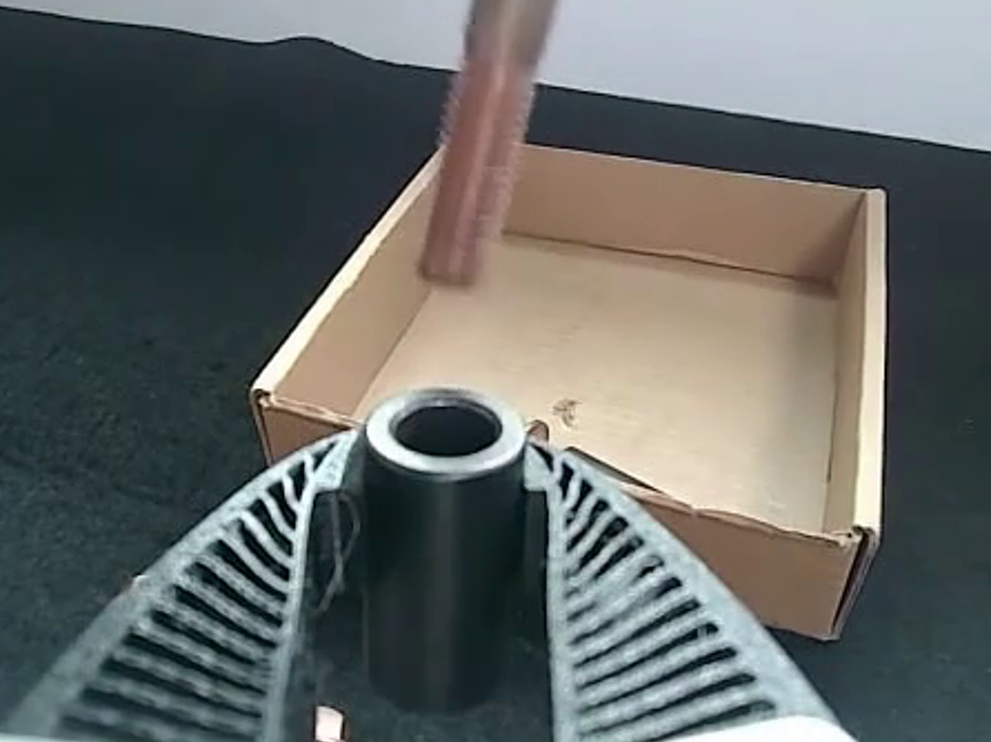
Determine whether the black sleeve @ 436,563 is narrower than 4.3 cm.
yes

What depth does the camera see the box @ 698,334 at?
34.4 cm

Work out how long the black sleeve @ 436,563 is.
4.1 cm

